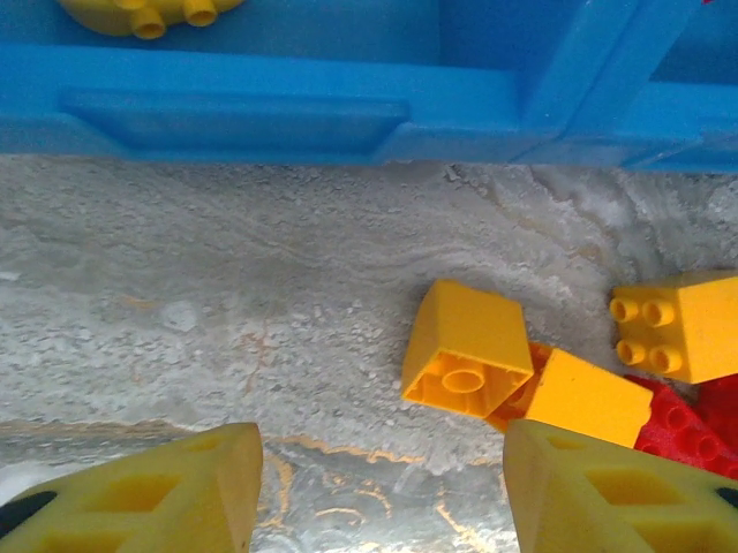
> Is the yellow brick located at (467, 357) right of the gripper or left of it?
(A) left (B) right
B
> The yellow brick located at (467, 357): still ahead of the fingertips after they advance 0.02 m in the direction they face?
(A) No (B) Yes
B
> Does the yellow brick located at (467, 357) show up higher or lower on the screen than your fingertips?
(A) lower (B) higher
B
